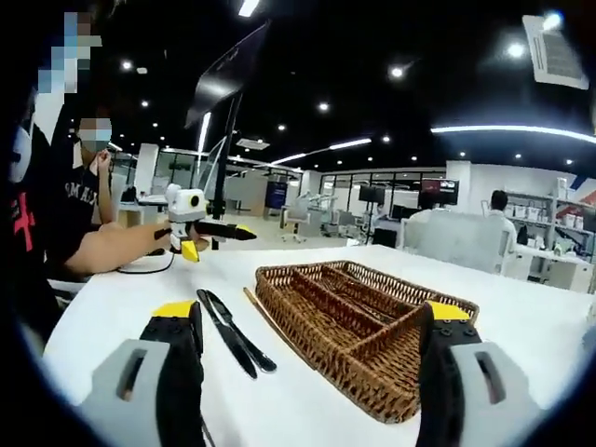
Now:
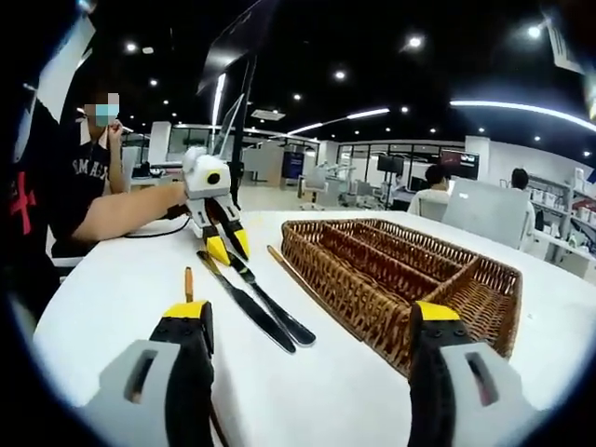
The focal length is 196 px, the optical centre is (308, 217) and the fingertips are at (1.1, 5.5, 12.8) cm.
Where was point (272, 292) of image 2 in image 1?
[244, 329]
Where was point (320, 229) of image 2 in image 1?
[291, 273]
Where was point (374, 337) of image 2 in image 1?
[323, 367]
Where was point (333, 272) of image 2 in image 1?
[293, 316]
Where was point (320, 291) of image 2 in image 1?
[285, 329]
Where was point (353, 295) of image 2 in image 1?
[307, 335]
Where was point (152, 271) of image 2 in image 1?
[145, 306]
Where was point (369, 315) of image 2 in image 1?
[318, 350]
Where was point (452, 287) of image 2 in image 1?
[400, 326]
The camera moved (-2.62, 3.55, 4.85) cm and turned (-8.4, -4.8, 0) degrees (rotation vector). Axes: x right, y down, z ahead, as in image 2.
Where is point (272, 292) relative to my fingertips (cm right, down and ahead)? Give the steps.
Match in image 1: (244, 329)
Lens distortion: too large to triangulate
Estimated depth ~ 22.6 cm
Right of the camera ~ -4.4 cm
Down from the camera ~ 9.3 cm
Offset = (right, down, depth) - fingertips = (-4.4, 9.3, 22.6) - (1.1, 5.5, 12.8) = (-5.5, 3.8, 9.8) cm
Would the fingertips close on that exact spot? no
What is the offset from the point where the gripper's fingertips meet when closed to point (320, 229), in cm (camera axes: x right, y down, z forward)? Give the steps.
Match in image 1: (291, 273)
Lens distortion: too large to triangulate
Estimated depth ~ 37.3 cm
Right of the camera ~ 2.4 cm
Down from the camera ~ 2.4 cm
Offset = (right, down, depth) - fingertips = (2.4, 2.4, 37.3) - (1.1, 5.5, 12.8) = (1.3, -3.1, 24.5) cm
Would the fingertips close on that exact spot? no
